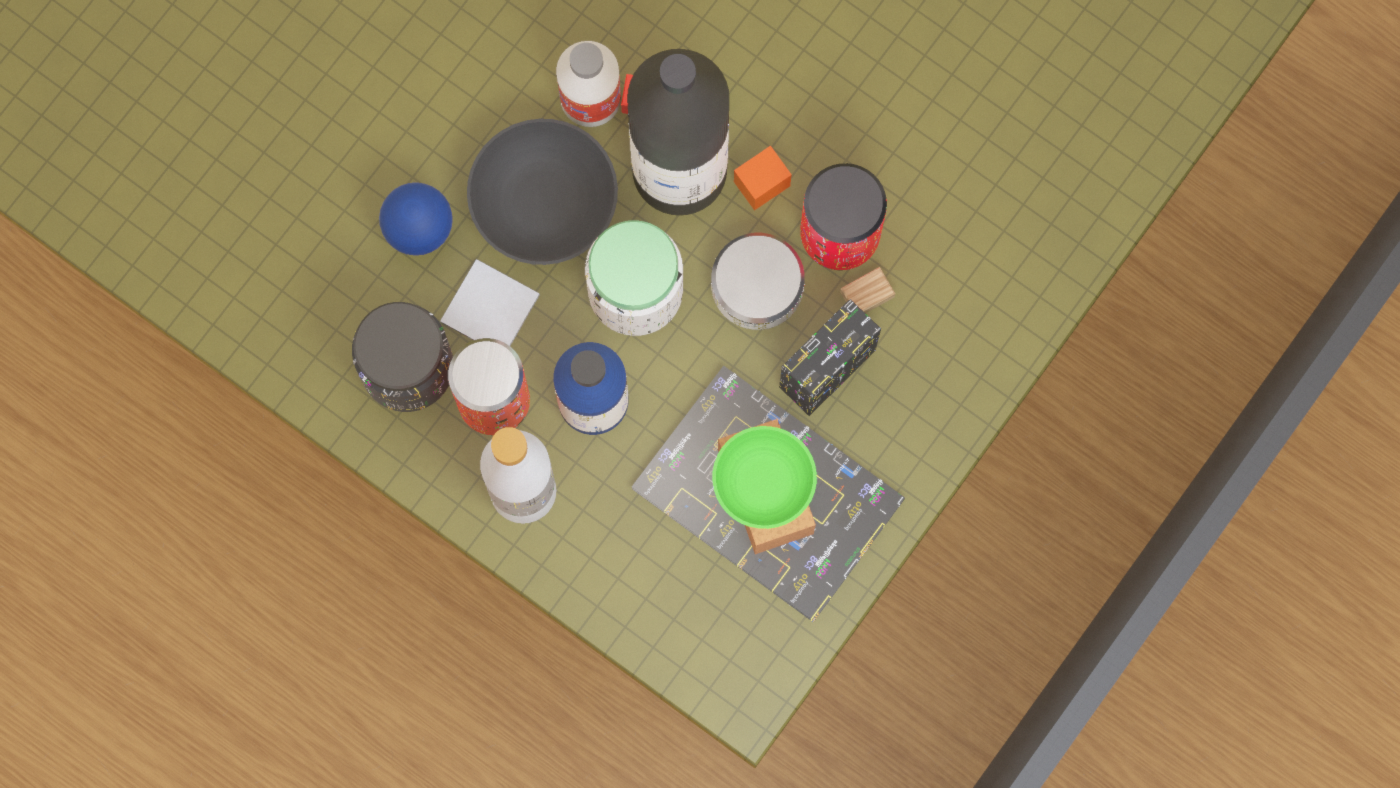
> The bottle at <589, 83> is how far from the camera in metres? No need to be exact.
2.9 m
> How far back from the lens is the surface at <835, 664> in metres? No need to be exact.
3.7 m
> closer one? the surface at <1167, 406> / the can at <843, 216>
the can at <843, 216>
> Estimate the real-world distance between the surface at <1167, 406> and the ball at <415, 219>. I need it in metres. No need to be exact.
1.1 m
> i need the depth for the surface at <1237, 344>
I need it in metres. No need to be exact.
3.8 m
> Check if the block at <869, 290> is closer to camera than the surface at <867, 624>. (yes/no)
yes
